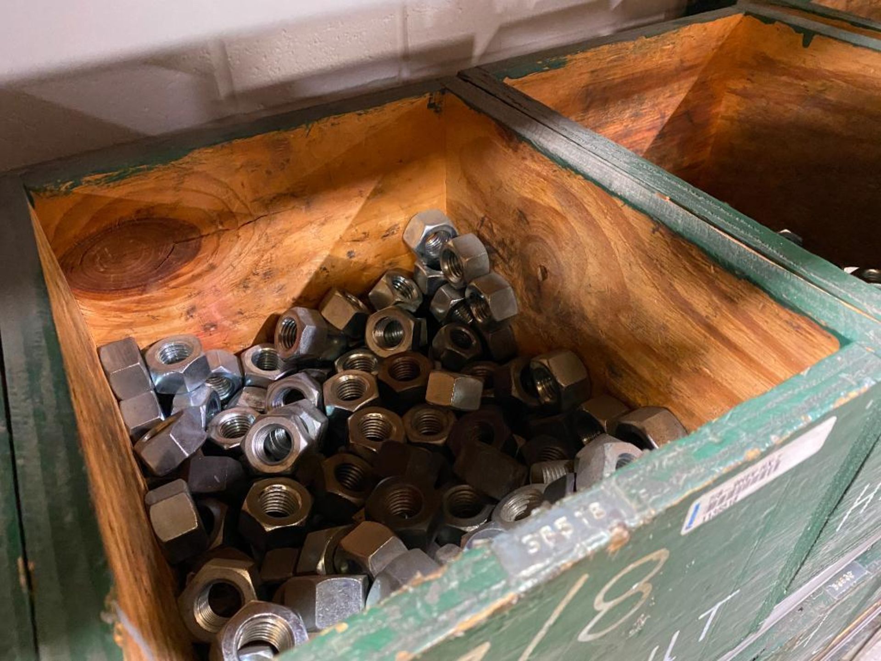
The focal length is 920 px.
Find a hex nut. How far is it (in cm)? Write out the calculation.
Location: (175, 521)
Edges: (162, 484), (189, 557)
Size in pixels = sqrt((189 - 162)**2 + (557 - 484)**2) = 78 px
Actual size ~ 3.6 cm
Depth = focal length * actual size / size in pixels = 920 * 3.6 / 78 = 42.5 cm
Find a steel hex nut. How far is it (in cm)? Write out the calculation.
Location: (217, 595)
Edges: (187, 628), (250, 560)
Size in pixels = sqrt((250 - 187)**2 + (628 - 560)**2) = 93 px
Actual size ~ 4.2 cm
Depth = focal length * actual size / size in pixels = 920 * 4.2 / 93 = 41.5 cm
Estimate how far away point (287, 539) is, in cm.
45.9
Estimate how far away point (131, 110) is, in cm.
52.2
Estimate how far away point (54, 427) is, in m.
0.34
